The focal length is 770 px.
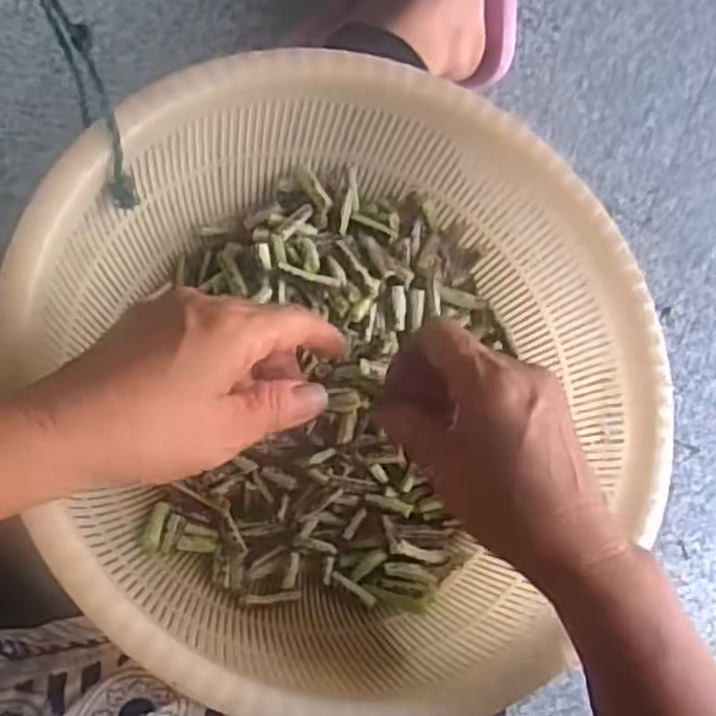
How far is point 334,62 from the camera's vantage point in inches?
15.46

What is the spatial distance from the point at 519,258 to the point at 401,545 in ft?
0.559

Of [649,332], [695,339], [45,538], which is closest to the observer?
[45,538]

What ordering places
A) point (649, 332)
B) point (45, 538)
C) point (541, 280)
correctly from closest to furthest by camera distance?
point (45, 538) < point (649, 332) < point (541, 280)

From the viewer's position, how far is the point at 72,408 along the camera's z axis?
245 mm

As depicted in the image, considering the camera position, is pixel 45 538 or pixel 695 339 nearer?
pixel 45 538

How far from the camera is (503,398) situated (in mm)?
312

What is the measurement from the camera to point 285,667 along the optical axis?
33.4 centimetres

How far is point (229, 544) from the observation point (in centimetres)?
39.0

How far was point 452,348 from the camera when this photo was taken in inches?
12.89

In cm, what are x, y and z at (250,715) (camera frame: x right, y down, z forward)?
(-4.2, 14.2, 28.8)

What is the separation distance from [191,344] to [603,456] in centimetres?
23.4

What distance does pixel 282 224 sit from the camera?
0.419m

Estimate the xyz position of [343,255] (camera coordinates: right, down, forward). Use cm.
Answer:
(-0.9, -5.2, 41.7)

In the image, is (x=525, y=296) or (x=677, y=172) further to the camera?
(x=677, y=172)

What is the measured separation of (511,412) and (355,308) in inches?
5.00

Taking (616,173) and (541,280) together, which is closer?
(541,280)

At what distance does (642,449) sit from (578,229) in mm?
114

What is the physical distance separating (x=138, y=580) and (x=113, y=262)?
0.525ft

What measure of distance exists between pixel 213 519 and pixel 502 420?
170mm

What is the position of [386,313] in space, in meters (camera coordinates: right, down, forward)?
(0.014, -0.022, 0.429)

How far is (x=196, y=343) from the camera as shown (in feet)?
0.877

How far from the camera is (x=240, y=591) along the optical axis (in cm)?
38.4
